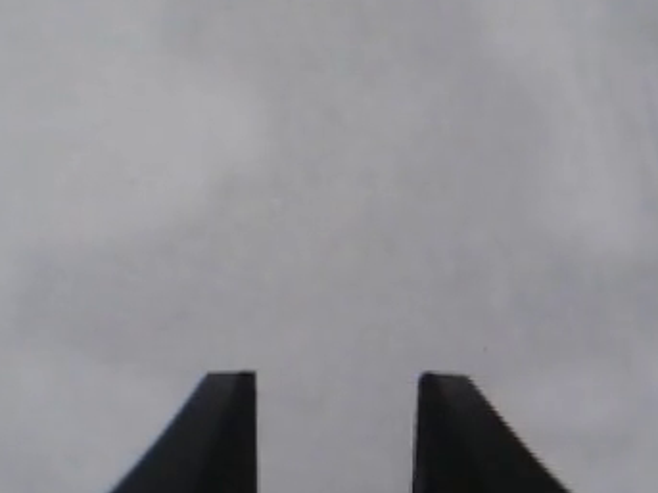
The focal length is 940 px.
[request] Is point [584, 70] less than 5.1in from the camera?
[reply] no
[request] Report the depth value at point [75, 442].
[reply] 10.4in
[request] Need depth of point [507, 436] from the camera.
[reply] 3.9in
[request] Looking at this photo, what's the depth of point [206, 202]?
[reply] 11.2in
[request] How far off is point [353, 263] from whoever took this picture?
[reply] 11.2in
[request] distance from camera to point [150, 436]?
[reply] 10.5in
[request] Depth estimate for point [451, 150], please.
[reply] 11.7in
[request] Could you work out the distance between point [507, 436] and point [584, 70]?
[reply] 9.1in
